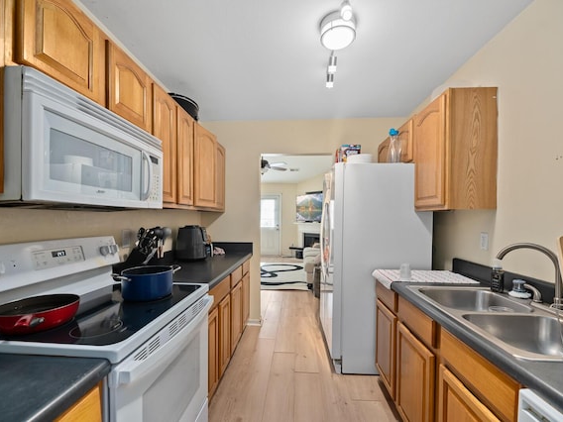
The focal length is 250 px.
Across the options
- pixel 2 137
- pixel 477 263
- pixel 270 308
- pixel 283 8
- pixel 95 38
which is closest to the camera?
pixel 2 137

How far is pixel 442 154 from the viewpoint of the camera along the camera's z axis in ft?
5.33

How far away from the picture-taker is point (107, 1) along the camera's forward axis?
136 cm

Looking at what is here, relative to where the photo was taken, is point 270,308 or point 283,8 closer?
point 283,8

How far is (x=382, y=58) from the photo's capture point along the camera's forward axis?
5.98ft

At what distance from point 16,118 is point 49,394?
781 mm

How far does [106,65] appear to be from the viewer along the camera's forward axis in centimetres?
121

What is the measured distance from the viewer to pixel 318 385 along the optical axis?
75.7 inches

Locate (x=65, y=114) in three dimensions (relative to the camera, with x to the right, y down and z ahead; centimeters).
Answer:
(-75, -34, 89)

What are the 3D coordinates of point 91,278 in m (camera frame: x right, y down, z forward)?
(-0.99, 0.35, 1.32)

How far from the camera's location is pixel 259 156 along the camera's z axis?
9.82 feet

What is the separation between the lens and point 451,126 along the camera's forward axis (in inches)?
62.4

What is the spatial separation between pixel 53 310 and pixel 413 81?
2674mm

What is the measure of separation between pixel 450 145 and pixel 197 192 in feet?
6.25

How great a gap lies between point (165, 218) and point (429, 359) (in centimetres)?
225

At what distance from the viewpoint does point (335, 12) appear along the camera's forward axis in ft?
4.57

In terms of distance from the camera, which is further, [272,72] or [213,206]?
[213,206]

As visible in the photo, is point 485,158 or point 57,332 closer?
point 57,332

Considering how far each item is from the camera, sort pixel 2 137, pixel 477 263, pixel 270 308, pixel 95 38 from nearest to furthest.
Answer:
pixel 2 137
pixel 95 38
pixel 477 263
pixel 270 308

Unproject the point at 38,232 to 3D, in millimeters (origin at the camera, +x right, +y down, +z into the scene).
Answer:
(-1133, 99, 1187)

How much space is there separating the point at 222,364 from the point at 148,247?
1006 mm

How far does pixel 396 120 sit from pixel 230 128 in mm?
1902

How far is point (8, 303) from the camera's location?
883mm
